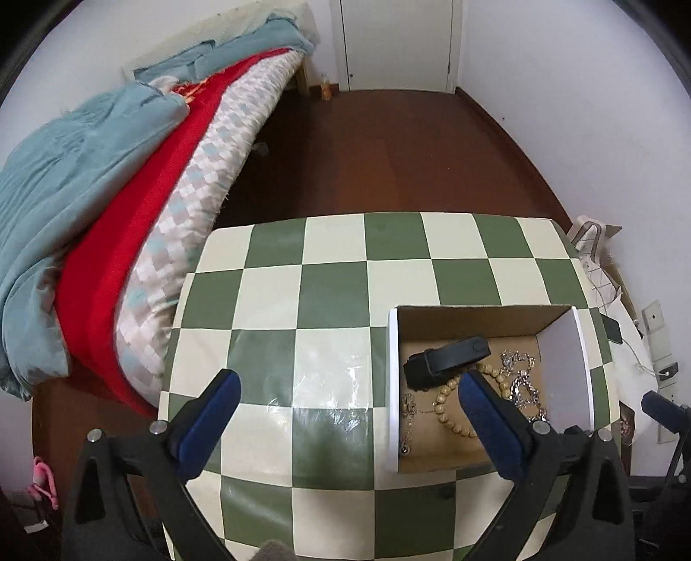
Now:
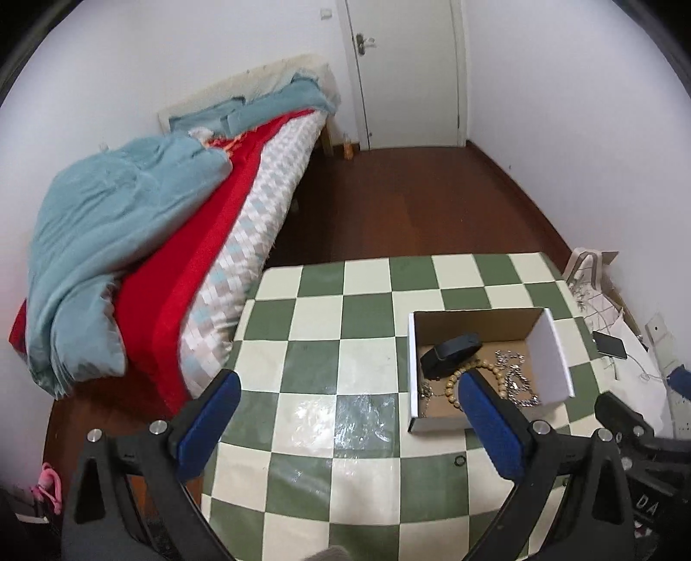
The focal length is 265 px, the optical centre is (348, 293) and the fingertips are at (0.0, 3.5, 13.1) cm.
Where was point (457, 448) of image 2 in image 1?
[445, 479]
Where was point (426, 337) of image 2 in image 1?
[411, 333]
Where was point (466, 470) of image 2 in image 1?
[454, 502]
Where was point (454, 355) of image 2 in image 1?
[450, 368]
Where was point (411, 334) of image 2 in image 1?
[393, 334]
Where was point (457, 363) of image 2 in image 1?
[452, 371]
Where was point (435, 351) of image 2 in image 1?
[425, 361]
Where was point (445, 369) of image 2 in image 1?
[436, 379]
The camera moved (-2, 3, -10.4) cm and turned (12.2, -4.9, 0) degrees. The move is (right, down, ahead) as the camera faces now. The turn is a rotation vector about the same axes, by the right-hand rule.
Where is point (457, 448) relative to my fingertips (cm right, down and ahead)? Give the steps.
In image 1: (445, 479)
Lens distortion: too large to triangulate
Depth by eye ≈ 24.5 cm
Right of the camera ≈ 12.4 cm
Down from the camera ≈ 17.7 cm
Offset = (right, down, depth) - fingertips = (12.4, 17.7, 24.5) - (0.0, 3.5, 13.1) = (12.4, 14.2, 11.4) cm
Would the fingertips close on that exact spot? no
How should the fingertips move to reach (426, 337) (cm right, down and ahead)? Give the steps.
In image 1: (411, 333)
Lens distortion: small
With the camera's turn undone = (411, 333) rotated by (-12.2, 4.9, 0) degrees = (440, 395)
Shift in y = 395 - 337 = 58 px
Pixels from centre = 395 - 293 = 102 px
Depth = (focal length * move down - pixels from centre * move ahead) / shift = (265 * 3 - 102 * (-10.4)) / 58 = (795 - (-1060.8)) / 58 = 1855.8 / 58 = 32.0 cm
Right of the camera ≈ 9.8 cm
Down from the camera ≈ 5.6 cm
Offset = (right, down, depth) - fingertips = (9.8, 5.6, 32.0) - (0.0, 3.5, 13.1) = (9.8, 2.1, 18.9) cm
Would the fingertips close on that exact spot? no
